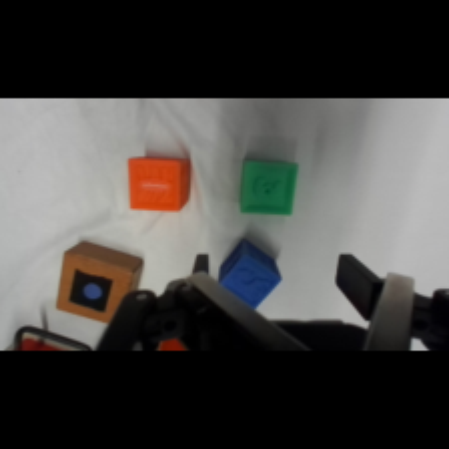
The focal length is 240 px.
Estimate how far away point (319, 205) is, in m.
0.309
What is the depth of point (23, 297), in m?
0.359
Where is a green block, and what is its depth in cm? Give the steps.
Pixel: (267, 187)
Edge pixels: (267, 214), (270, 160)
Apparent size = sqrt((270 - 267)^2 + (214 - 160)^2) = 54 px
Actual size ≈ 5.7 cm
Distance = focal length * actual size / apparent size = 240 * 5.7 / 54 = 25.3 cm
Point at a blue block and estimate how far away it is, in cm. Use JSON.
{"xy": [249, 273], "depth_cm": 28.4}
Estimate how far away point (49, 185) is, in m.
0.312
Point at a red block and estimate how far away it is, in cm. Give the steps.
Pixel: (159, 183)
Edge pixels: (159, 157), (159, 209)
Apparent size = 209 - 157 = 52 px
Actual size ≈ 5.5 cm
Distance = focal length * actual size / apparent size = 240 * 5.5 / 52 = 25.4 cm
